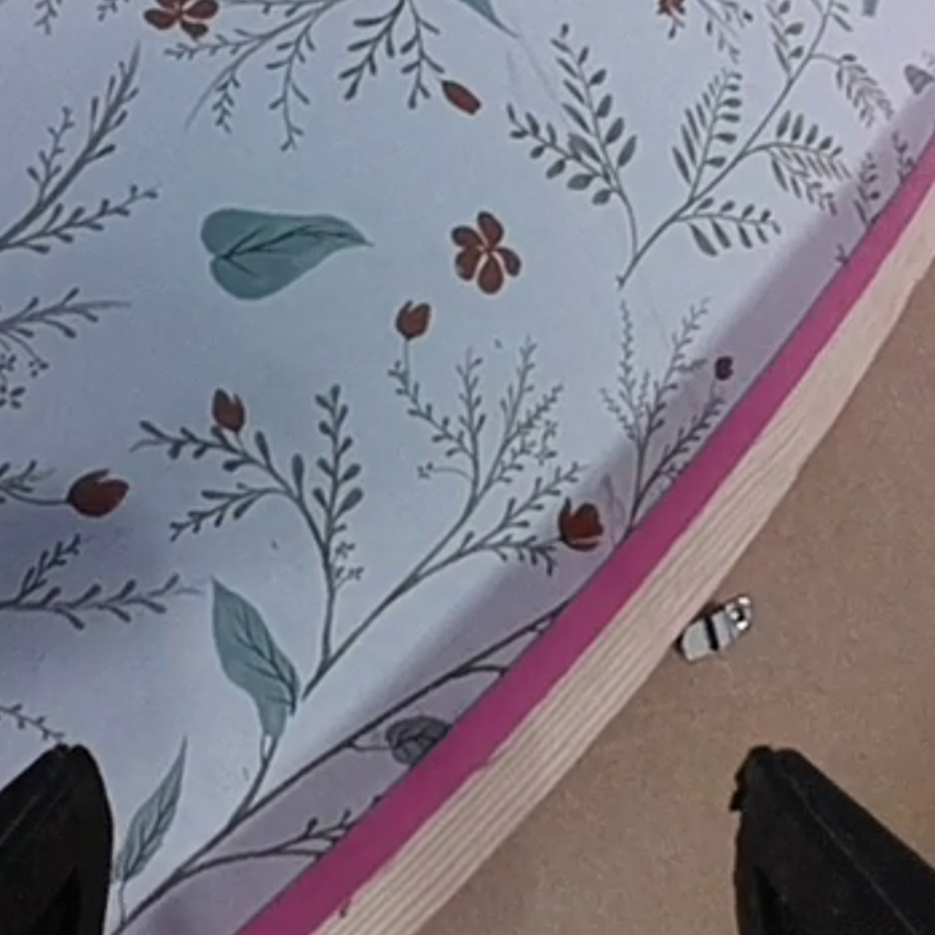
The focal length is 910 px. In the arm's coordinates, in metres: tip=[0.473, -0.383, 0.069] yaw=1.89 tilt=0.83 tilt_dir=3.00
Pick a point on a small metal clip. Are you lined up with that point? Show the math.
Small metal clip: pixel (727, 622)
Spot straight below the gripper: (263, 729)
Error right in the picture: about 0.094 m
Error up in the picture: about 0.017 m
Picture right, in the arm's axes = (cos(yaw), sin(yaw)) = (cos(1.89), sin(1.89)) = (-0.314, 0.949)
Picture up, in the arm's axes = (-sin(yaw), cos(yaw)) = (-0.949, -0.314)
Move = error right * picture right + error up * picture up = 0.094 * (-0.314, 0.949) + 0.017 * (-0.949, -0.314) = (-0.046, 0.084) m
Goal = tip + move = (0.473, -0.383) + (-0.046, 0.084) = (0.427, -0.299) m
Distance to move = sqrt((-0.046)^2 + 0.084^2) = 0.096 m
Lined up (within 0.02 m)? 0.096 >= 0.02, so no
